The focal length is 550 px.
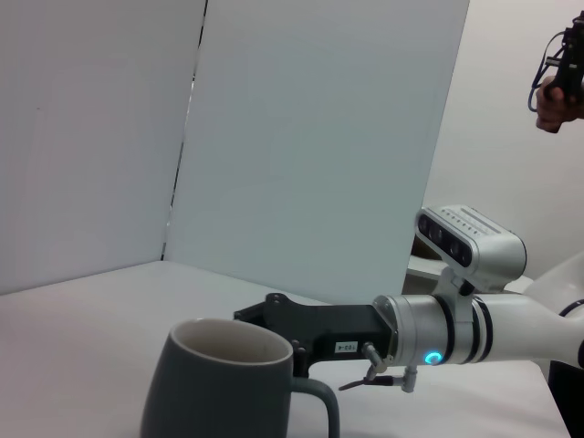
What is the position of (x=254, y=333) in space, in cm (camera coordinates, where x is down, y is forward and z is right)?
(7.0, 34.8, -2.0)

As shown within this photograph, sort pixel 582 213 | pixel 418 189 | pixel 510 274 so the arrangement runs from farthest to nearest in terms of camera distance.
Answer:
pixel 582 213
pixel 418 189
pixel 510 274

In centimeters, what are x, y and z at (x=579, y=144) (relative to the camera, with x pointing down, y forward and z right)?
(-25.4, 185.7, 97.1)

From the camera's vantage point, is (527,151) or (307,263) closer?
(307,263)

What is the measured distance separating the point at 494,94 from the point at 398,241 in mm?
1233

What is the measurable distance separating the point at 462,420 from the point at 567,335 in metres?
0.137

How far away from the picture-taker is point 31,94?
1.969 ft

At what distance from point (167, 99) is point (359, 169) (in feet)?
1.049

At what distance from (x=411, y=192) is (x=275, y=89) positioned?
0.895 ft

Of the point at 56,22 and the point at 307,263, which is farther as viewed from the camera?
the point at 307,263

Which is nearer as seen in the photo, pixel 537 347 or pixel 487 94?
pixel 537 347

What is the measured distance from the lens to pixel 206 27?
91.6cm

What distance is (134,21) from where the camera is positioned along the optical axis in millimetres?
738

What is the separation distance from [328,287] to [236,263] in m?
0.164

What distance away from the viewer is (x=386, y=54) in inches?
33.61

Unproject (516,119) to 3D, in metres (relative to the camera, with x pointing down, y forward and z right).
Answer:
(-0.346, 1.891, 0.778)

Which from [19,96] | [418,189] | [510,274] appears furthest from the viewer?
[418,189]

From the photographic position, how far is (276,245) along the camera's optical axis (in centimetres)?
93.6

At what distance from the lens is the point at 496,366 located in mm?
745

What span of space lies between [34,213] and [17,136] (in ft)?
0.326

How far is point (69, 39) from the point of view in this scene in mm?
634

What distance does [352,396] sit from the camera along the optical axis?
1.800 ft

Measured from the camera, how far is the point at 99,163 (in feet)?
2.454
